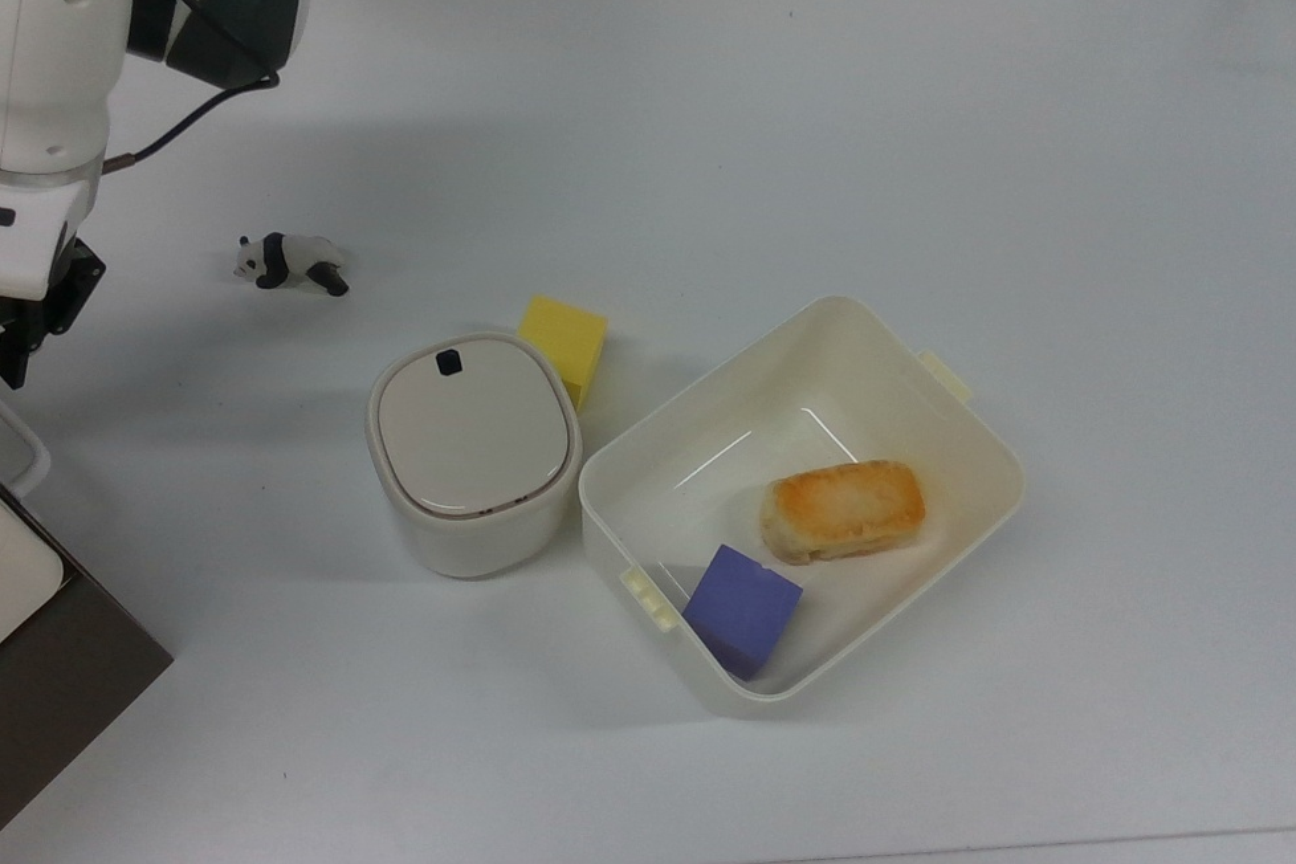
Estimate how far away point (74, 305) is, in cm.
74.1
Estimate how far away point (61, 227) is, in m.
0.59
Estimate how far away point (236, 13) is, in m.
0.61
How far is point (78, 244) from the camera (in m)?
0.73
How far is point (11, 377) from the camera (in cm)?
76.3
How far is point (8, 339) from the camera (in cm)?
74.3
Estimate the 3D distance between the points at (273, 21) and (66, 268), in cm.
18.5
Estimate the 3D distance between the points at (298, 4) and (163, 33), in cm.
7.2
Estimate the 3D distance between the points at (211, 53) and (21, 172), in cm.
11.7
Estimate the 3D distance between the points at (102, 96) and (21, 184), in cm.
6.1
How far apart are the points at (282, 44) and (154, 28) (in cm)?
6.6
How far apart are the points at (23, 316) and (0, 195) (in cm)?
14.8
